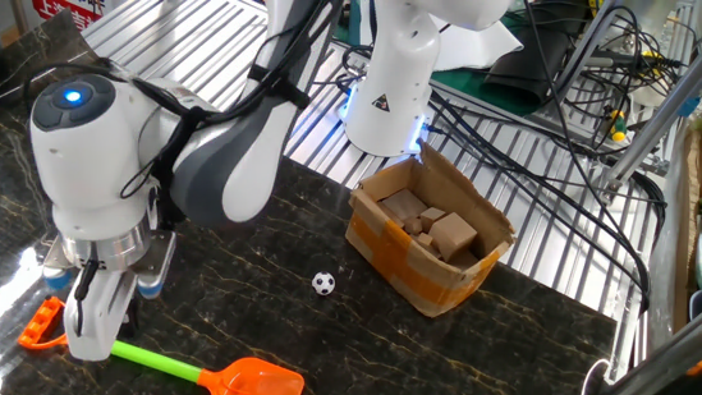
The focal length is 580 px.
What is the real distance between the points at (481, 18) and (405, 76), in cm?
17.0
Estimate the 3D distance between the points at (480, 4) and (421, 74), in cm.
17.7
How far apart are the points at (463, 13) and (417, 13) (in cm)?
12.4
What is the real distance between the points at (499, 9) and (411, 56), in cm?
15.9
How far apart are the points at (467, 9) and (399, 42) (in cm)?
13.4
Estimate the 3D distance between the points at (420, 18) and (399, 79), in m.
0.103
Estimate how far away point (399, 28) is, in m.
0.940
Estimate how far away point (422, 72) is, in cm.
98.6
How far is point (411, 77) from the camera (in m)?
0.989
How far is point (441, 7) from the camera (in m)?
0.857
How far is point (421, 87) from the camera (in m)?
1.019
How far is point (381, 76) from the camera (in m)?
1.009
